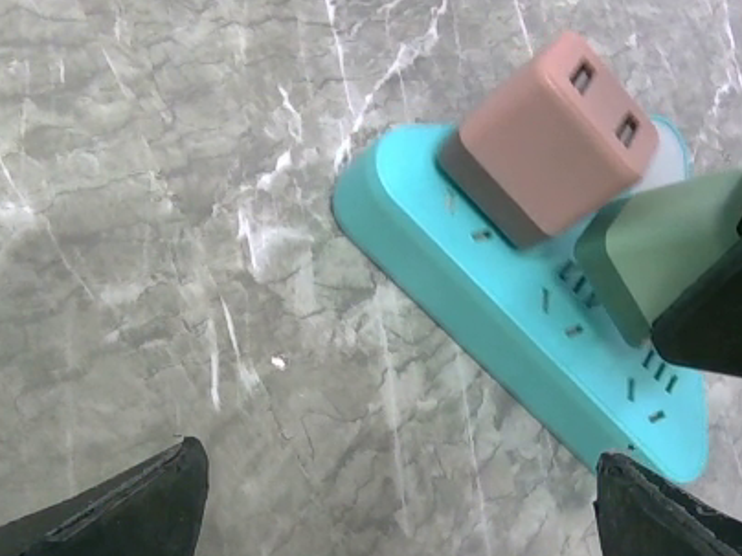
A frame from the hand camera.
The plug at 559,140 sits 0.09m from the gripper's fingertips.
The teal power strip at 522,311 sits 0.08m from the gripper's fingertips.
